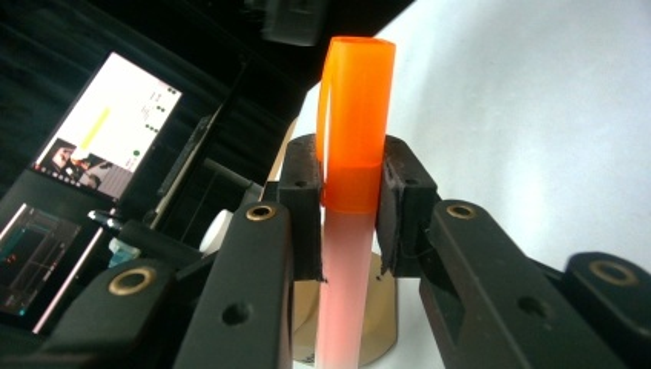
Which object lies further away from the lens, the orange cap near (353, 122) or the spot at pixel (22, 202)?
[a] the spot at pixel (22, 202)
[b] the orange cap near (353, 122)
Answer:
a
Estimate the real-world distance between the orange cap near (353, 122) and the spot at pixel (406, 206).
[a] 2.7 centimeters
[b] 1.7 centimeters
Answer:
a
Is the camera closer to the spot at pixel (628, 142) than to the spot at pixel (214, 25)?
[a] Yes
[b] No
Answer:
a
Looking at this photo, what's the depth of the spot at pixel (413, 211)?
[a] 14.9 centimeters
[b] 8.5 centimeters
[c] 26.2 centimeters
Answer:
b
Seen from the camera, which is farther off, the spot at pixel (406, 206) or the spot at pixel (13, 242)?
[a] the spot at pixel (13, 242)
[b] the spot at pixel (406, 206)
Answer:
a
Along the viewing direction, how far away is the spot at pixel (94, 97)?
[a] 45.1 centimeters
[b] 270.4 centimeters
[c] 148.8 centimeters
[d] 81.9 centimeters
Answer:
c
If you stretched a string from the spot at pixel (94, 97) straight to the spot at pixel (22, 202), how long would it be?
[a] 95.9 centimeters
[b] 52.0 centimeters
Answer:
b
